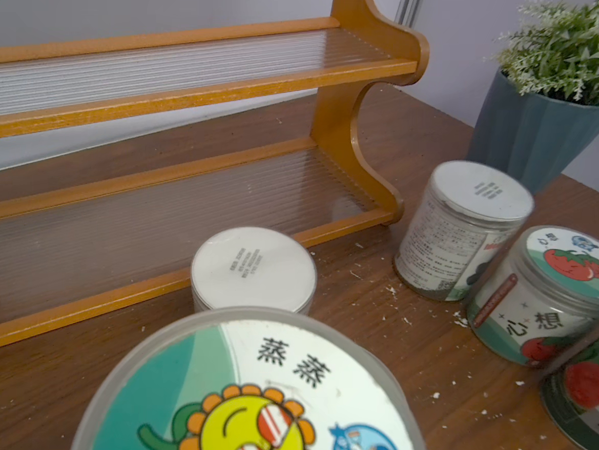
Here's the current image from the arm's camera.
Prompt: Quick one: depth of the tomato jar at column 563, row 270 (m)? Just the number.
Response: 0.298

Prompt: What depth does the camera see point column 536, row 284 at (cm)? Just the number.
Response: 29.1

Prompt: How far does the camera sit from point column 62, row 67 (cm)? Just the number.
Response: 28.4

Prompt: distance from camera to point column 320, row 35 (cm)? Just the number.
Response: 41.6

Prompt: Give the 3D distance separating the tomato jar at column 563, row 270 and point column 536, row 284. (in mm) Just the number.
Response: 24

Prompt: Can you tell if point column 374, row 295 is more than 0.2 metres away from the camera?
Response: Yes

